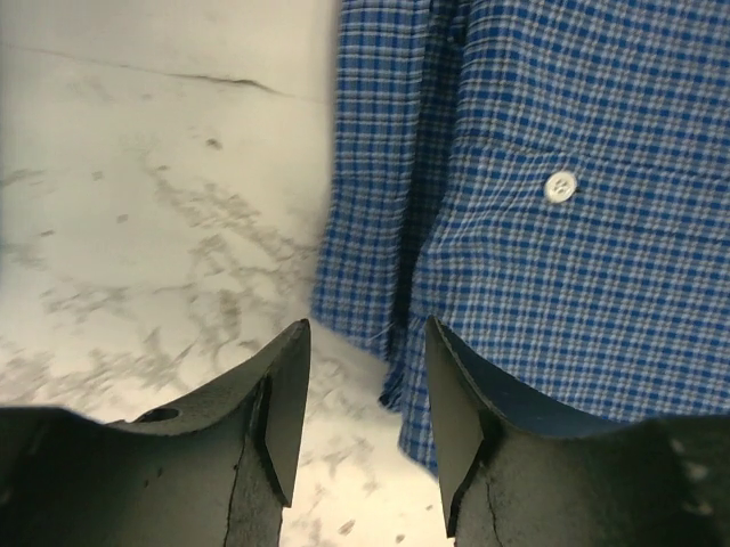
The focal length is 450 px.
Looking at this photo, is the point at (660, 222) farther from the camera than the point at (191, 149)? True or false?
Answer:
False
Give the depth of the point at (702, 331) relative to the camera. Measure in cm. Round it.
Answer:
About 19 cm
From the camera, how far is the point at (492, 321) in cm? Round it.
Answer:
About 19 cm
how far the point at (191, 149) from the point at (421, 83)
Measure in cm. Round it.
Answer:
About 12 cm
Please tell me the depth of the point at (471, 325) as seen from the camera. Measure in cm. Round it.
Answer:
About 18 cm
